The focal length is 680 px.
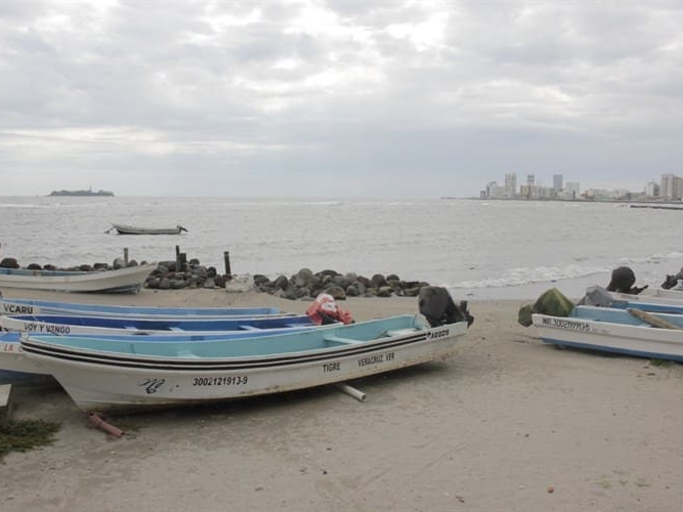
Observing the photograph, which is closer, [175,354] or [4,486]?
[4,486]

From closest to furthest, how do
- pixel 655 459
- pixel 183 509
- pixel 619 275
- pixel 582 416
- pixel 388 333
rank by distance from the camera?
pixel 183 509 → pixel 655 459 → pixel 582 416 → pixel 388 333 → pixel 619 275

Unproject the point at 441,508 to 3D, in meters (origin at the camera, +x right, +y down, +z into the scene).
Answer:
(0.81, 2.03, 5.46)

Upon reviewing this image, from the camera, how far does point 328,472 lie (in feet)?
20.2

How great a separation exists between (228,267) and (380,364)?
52.6ft

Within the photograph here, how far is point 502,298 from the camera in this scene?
20.4m

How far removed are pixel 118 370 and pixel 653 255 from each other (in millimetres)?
35051

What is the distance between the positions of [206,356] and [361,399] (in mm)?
1961

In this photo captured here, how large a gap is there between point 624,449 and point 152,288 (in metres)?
17.2

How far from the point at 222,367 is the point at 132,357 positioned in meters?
0.99

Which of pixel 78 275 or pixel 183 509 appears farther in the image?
pixel 78 275

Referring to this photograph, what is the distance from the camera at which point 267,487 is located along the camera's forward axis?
229 inches

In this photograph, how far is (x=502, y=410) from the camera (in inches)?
315

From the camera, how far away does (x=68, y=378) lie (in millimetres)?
6931

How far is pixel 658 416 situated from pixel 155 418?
224 inches

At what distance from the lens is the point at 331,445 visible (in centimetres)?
682

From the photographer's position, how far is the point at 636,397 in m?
8.51

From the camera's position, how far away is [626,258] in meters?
34.9

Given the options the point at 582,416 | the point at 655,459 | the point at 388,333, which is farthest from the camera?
the point at 388,333

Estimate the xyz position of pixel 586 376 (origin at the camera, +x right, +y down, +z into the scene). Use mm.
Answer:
(3444, 1694, 9570)

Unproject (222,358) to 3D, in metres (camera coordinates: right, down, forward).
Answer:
(-1.31, 1.14, 7.50)

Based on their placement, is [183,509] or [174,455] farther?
[174,455]

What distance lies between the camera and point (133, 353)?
753cm
